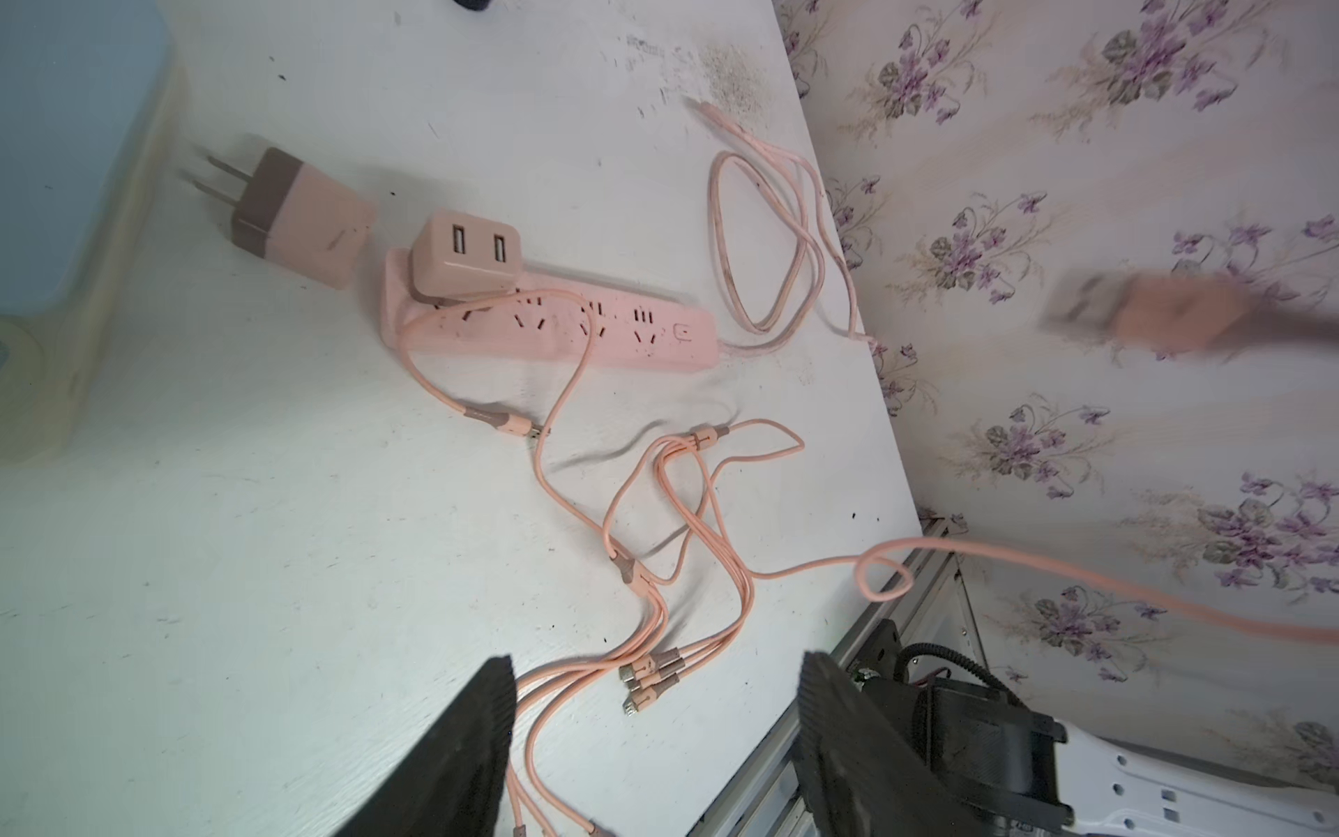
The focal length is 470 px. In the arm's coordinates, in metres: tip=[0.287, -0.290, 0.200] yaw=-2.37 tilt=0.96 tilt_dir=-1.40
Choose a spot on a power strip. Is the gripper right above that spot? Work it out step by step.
Power strip: at (564, 327)
Spot straight below the gripper: (426, 602)
Gap right in the image ≈ 0.052 m
Gap up in the image ≈ 0.145 m
Image right, in the arm's axes = (cos(yaw), sin(yaw)) = (cos(-2.37), sin(-2.37)) = (-0.717, -0.697)
Image up, in the arm's axes = (-sin(yaw), cos(yaw)) = (0.697, -0.717)
Move = gap right · image right + gap up · image up = 0.052 · (-0.717, -0.697) + 0.145 · (0.697, -0.717) = (0.064, -0.140) m
New position = tip + move = (0.287, -0.290) + (0.064, -0.140) = (0.351, -0.430) m
Length of the move = √(0.064² + (-0.140)²) = 0.154 m
Lined up (within 0.02 m)? 0.154 ≥ 0.02, so no
